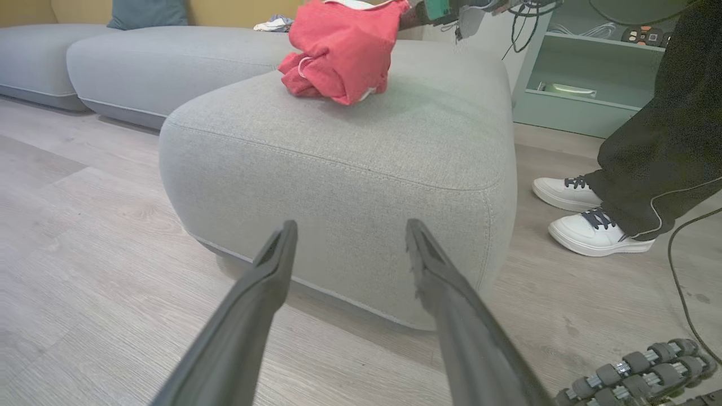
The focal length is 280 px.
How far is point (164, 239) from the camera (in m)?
0.666
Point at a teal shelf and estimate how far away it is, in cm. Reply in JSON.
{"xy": [575, 113], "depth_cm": 133.6}
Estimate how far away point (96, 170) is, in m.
0.903
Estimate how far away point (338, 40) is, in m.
0.321
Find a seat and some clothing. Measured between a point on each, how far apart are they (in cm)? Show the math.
Seat: pixel (350, 153), depth ≈ 33.2 cm
Clothing: pixel (339, 50), depth ≈ 31.8 cm
Gap across the image ≈ 11.7 cm
Depth gap = 33.2 - 31.8 = 1.4 cm
Total distance = √(gap across the image² + depth gap²) = √(11.7² + 1.4²) = 11.8 cm
